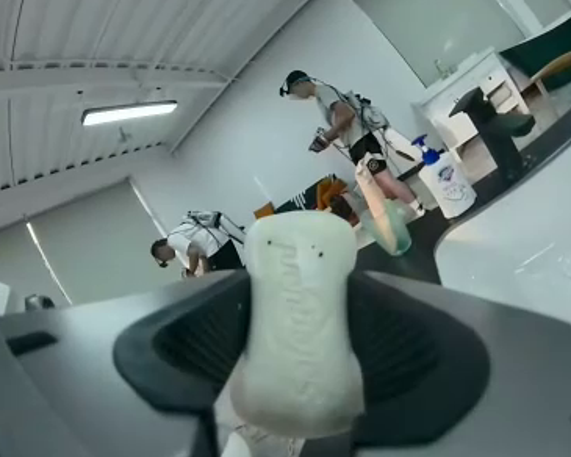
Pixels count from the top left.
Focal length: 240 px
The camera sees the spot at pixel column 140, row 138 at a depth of 313 centimeters.
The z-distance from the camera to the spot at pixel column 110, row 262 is 303 centimeters.
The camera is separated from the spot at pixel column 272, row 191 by 352 centimeters.
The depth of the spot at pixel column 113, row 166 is 309 centimeters.
